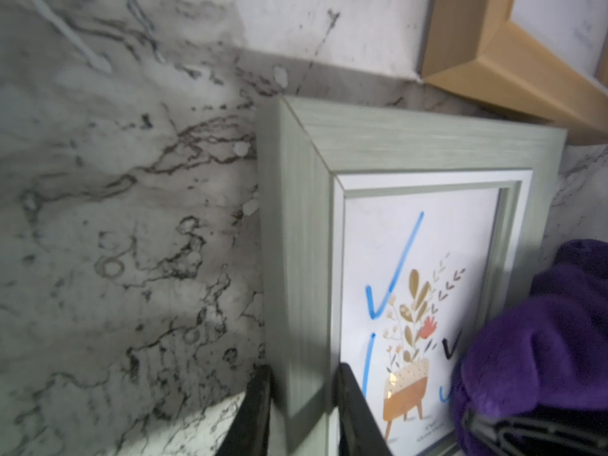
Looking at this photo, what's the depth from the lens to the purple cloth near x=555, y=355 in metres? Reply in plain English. It's roughly 0.114 m from the lens.
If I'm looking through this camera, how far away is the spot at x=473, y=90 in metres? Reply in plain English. Maybe 0.104 m.
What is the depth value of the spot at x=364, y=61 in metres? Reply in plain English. Close to 0.089 m.
